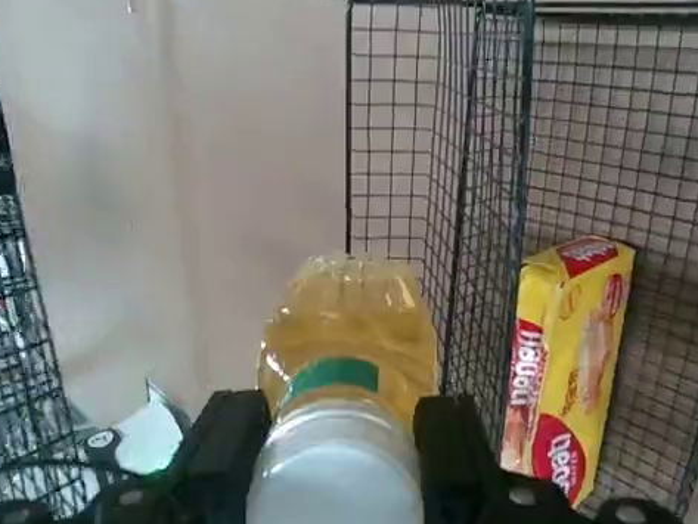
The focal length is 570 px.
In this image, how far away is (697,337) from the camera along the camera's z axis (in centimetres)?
35.8

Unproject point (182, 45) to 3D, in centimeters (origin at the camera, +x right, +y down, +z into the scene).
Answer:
(-20.9, -27.3, 71.8)

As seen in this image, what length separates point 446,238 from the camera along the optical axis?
0.486 meters

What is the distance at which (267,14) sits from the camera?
0.585 metres

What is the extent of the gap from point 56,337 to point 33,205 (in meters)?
0.325

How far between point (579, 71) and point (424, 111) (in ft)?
0.448

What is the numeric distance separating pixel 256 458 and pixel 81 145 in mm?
1045

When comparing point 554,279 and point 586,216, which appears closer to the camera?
point 554,279

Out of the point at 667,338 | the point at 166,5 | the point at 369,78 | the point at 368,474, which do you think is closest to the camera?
the point at 368,474

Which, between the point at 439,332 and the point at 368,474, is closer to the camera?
the point at 368,474

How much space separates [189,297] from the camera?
0.866 metres

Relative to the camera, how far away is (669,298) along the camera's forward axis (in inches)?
14.34

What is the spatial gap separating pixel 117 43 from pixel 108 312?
0.521m

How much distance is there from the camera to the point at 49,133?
1132 mm

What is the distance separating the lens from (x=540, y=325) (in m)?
0.327

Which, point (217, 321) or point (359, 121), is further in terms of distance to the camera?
point (217, 321)

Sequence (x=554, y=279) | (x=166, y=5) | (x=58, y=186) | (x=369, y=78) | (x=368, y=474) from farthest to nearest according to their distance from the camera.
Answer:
(x=58, y=186), (x=166, y=5), (x=369, y=78), (x=554, y=279), (x=368, y=474)

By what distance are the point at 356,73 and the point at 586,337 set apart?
1.011 ft

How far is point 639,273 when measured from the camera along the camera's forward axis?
0.374m

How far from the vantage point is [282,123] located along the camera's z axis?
0.611 m

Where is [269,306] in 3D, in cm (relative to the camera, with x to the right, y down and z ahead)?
(-9.7, 5.4, 71.5)

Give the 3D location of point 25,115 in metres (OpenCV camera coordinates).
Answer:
(-0.670, -0.305, 1.210)

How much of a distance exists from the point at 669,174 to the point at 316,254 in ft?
1.209
